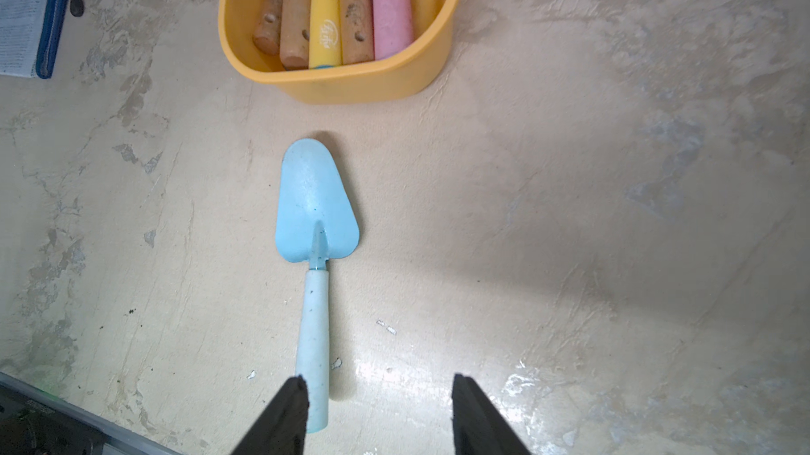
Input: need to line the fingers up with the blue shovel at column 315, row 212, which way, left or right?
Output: left
